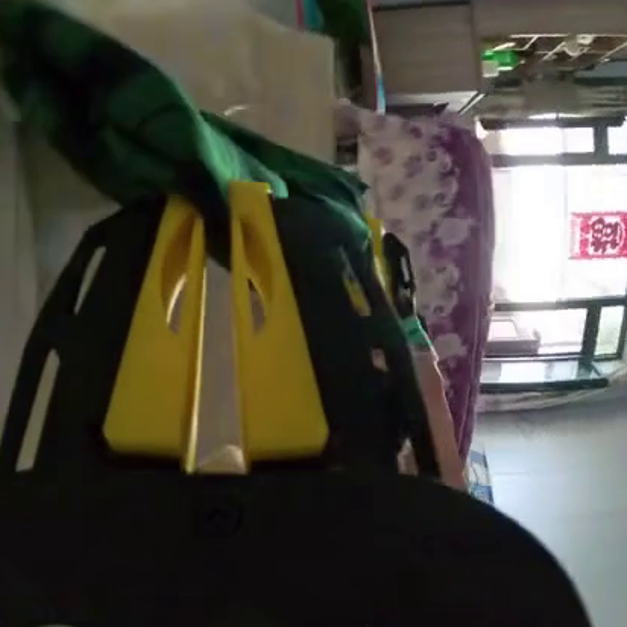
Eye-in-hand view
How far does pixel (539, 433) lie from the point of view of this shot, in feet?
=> Approx. 14.9 feet.
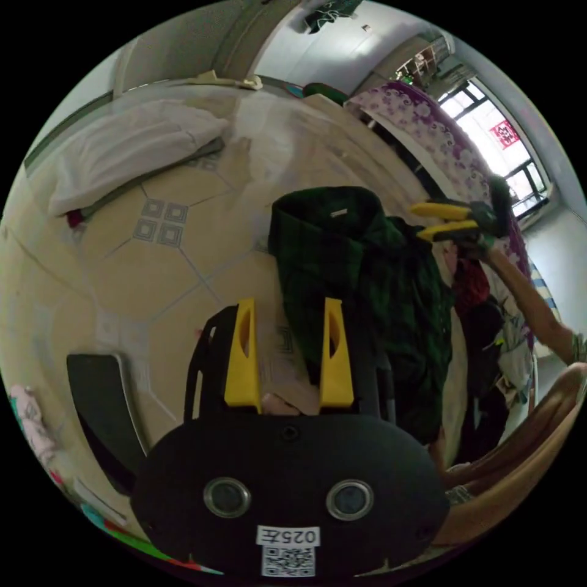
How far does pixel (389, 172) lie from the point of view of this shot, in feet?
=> Approx. 2.6 feet.
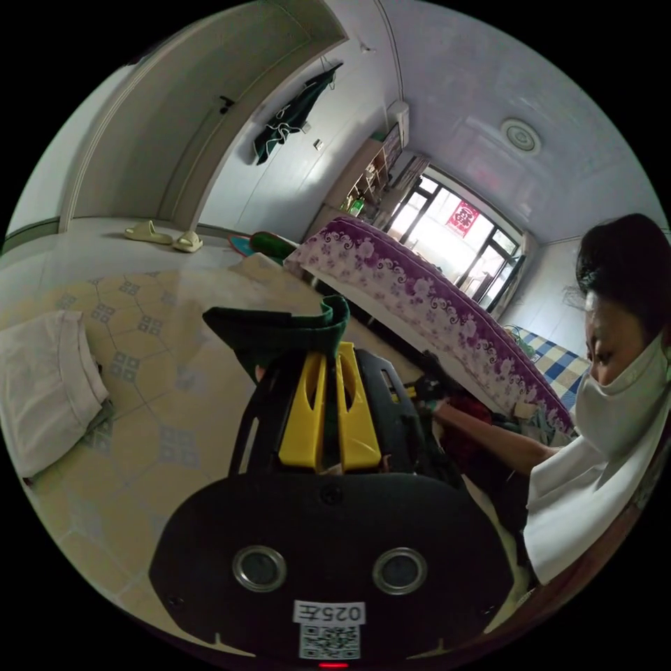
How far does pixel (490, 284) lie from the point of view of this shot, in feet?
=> Approx. 12.1 feet.
